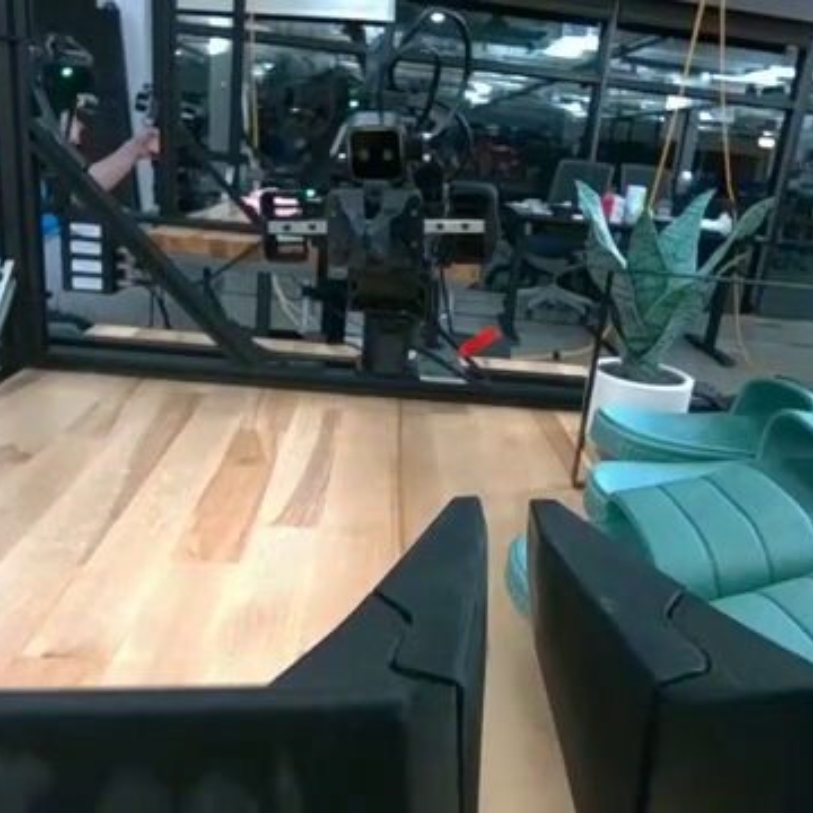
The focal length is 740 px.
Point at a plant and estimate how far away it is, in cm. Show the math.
Location: (665, 285)
Edge pixels: (659, 381), (672, 224)
Size in the image = sqrt((672 - 659)^2 + (381 - 224)^2) = 158 px
True size ≈ 14.0 cm
Distance = focal length * true size / size in the image = 740 * 14.0 / 158 = 65.6 cm
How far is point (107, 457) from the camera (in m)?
0.559
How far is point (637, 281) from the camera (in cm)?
63.2
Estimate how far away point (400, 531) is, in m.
0.503
